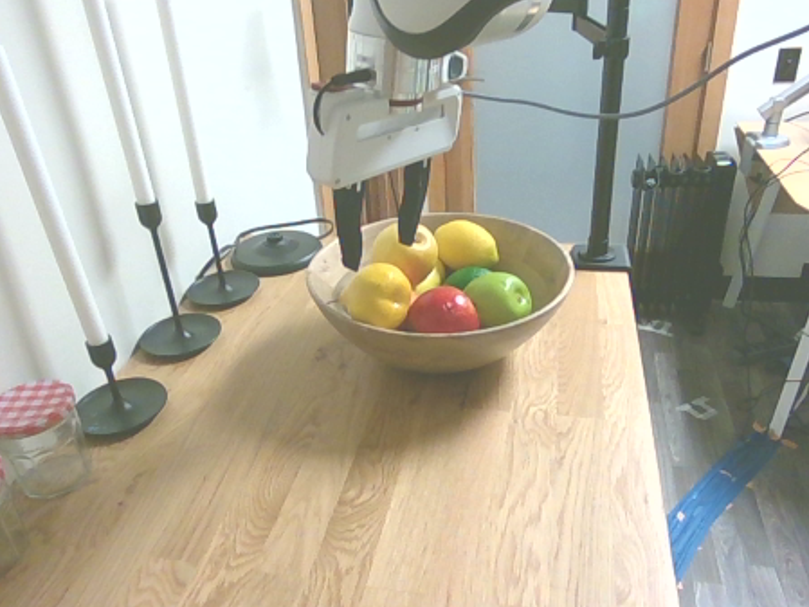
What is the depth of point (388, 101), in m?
0.646
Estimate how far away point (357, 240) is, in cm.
69.8
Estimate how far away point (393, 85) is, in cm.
62.9
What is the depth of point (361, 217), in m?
0.689
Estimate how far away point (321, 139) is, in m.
0.617
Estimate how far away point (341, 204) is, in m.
0.685
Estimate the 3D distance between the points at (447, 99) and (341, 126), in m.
0.160
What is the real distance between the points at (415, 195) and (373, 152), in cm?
10.7
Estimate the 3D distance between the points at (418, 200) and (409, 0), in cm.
28.9
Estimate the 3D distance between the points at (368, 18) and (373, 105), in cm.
7.1
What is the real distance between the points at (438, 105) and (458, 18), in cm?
23.1
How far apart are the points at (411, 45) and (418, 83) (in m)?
0.121
